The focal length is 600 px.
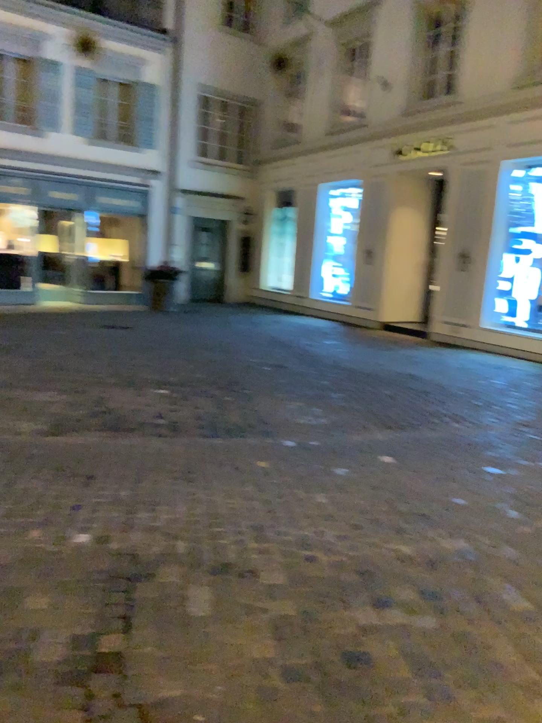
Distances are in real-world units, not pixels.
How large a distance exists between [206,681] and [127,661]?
0.91ft

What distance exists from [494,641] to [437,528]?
0.90 m

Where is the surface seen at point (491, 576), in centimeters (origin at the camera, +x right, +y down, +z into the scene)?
(95, 96, 259)

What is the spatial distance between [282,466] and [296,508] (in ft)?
2.21

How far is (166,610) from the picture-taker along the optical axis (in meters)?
2.24

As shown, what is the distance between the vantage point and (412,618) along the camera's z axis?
7.41 feet

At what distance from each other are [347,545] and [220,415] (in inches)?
92.0

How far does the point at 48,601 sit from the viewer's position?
7.36 ft

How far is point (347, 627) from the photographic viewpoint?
7.21 ft

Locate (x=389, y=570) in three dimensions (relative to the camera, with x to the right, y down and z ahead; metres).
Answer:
(0.52, 0.94, 2.59)

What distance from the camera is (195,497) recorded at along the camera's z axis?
129 inches

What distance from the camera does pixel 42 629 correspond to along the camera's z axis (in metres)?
2.08

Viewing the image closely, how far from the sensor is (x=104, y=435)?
428cm

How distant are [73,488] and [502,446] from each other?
2.99 meters

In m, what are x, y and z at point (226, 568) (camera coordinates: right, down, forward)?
(-0.19, 0.91, 2.54)

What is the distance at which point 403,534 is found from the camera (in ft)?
9.70

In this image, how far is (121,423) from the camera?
4578mm
